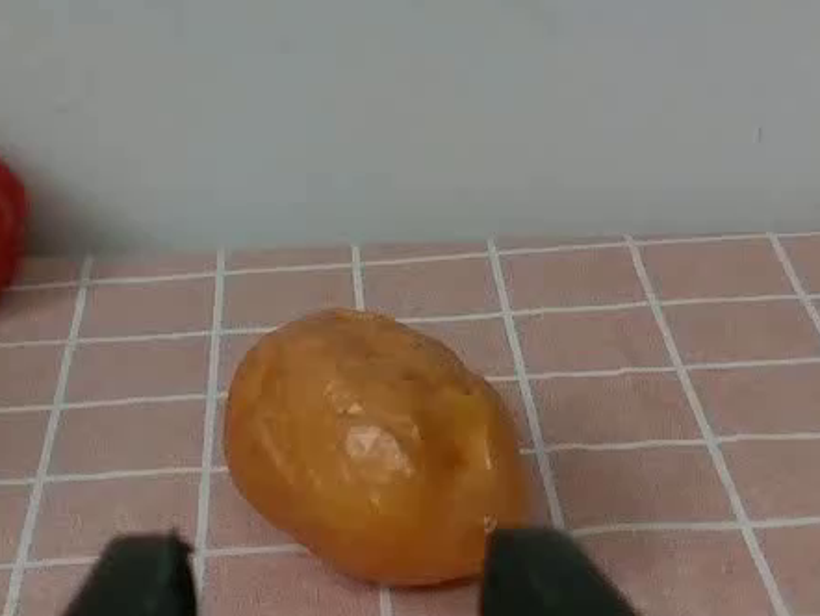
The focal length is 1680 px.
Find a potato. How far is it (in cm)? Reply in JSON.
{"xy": [366, 425], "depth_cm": 41.3}
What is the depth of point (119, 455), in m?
0.508
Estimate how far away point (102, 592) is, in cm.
10.5
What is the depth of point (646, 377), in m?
0.525
